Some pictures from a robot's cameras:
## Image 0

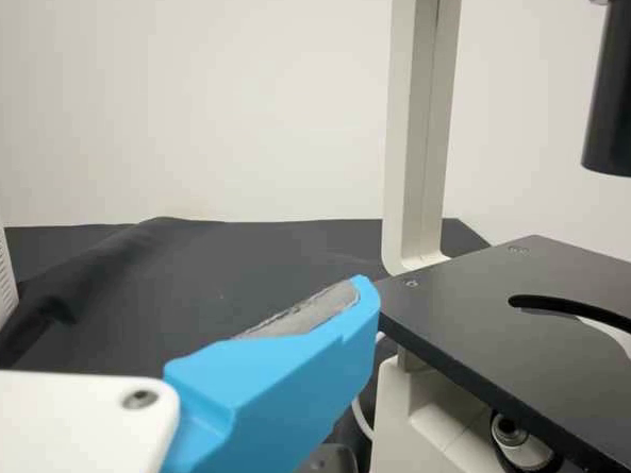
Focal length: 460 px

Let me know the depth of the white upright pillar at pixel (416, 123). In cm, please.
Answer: Around 31.1 centimeters
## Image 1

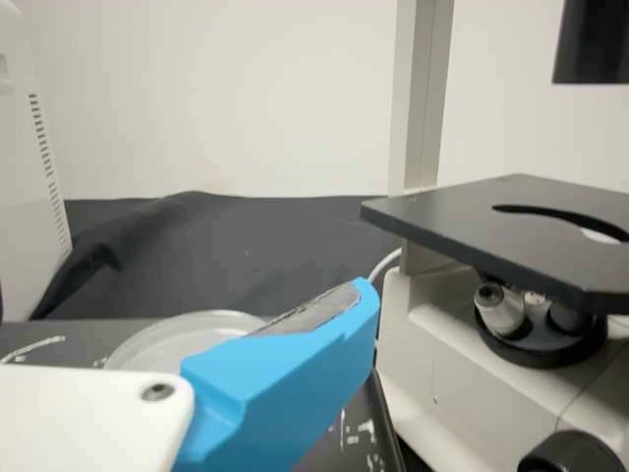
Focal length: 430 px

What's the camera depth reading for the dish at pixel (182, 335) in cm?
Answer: Around 25.3 centimeters
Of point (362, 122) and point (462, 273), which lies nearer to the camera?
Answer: Point (462, 273)
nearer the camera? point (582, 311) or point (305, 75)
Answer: Point (582, 311)
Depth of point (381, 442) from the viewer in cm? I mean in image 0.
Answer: Around 33.7 centimeters
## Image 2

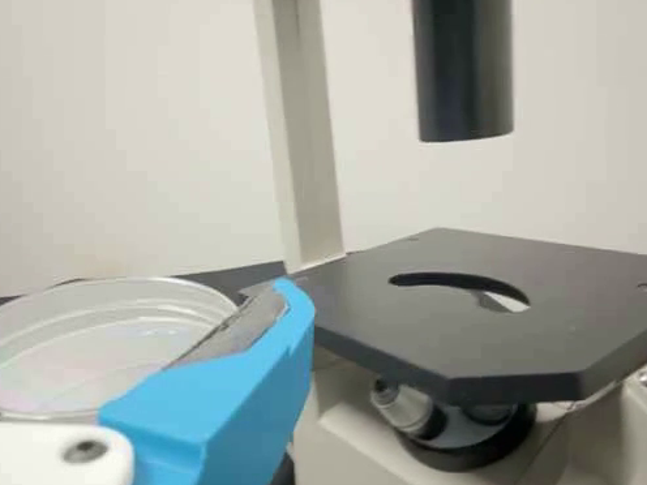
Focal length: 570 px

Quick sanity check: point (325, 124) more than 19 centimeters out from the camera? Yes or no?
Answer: Yes
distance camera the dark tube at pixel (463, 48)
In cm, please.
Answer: Around 26.2 centimeters
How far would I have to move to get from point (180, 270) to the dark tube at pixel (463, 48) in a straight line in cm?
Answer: Around 92.4 centimeters
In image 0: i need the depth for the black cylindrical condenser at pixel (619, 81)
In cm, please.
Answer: Around 19.4 centimeters
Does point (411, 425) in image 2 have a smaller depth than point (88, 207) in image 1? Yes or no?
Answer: Yes
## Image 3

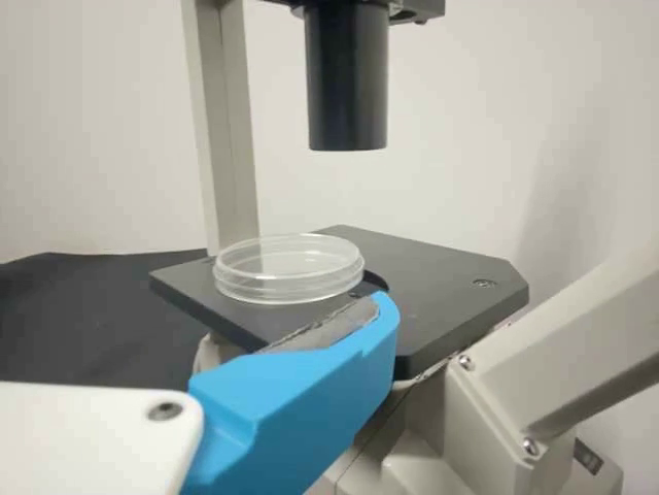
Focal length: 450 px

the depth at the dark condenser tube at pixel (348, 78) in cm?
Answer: Around 23.5 centimeters
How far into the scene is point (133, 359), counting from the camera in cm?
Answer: Around 57.7 centimeters
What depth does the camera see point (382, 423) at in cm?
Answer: Around 26.6 centimeters
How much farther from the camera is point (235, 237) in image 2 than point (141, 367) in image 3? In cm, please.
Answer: 53.5 centimeters
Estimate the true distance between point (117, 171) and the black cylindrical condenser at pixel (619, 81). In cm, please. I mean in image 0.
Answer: Around 101.7 centimeters
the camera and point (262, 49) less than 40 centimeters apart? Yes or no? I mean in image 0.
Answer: No
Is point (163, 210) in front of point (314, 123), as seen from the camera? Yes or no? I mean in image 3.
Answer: No
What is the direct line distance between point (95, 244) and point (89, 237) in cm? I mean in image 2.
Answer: Around 1.7 centimeters
